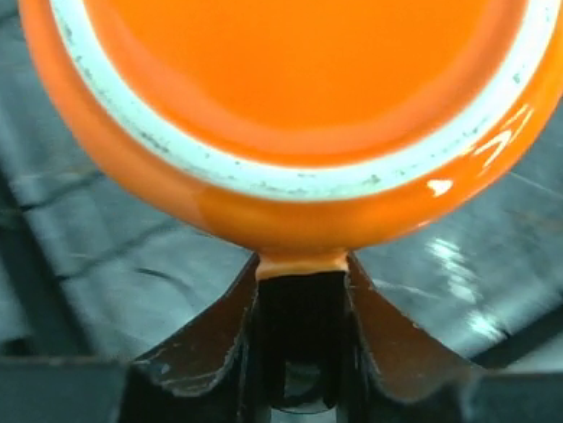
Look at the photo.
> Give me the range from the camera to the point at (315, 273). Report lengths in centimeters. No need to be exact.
Roughly 10 centimeters from the viewpoint.
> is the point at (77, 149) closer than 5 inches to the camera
no
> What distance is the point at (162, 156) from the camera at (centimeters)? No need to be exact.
It's about 8 centimeters away.
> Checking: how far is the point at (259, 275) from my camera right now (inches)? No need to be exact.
4 inches from the camera.
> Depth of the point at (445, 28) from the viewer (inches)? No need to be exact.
Approximately 3 inches.
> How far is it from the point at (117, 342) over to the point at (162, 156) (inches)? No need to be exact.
I'd say 9 inches.
